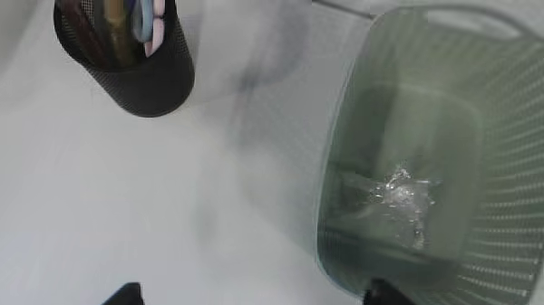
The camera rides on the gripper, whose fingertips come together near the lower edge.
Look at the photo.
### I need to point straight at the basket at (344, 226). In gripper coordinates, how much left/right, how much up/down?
The in-plane displacement from the gripper axis to the basket at (344, 226) amounts to 8.2 cm to the right and 10.2 cm down.

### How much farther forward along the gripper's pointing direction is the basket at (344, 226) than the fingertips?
Counting only the direction the gripper points, the basket at (344, 226) is ahead of the jaw tips by 22.7 cm.

